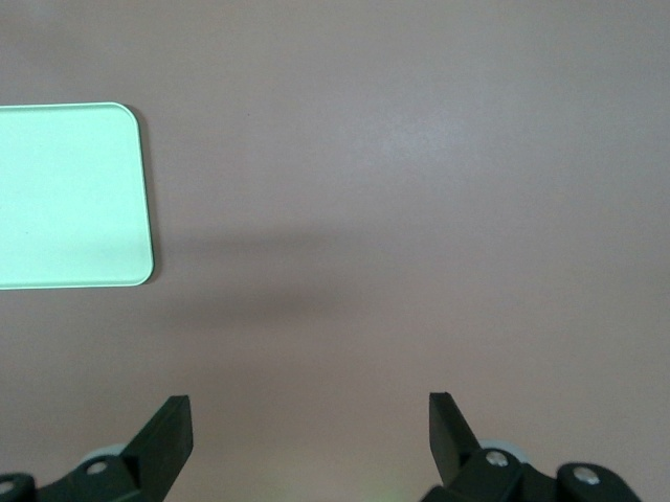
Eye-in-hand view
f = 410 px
From where this photo was taken, how far away is the point at (271, 247)? [inches] Say it as you would aloud. twenty-four inches
From where this photo was taken, how far away is the point at (587, 155)? [inches] Say it as you would aloud. twenty-two inches
From where this photo was taken, how far away is the point at (328, 132)? [inches] Say it as you would aloud. twenty-three inches
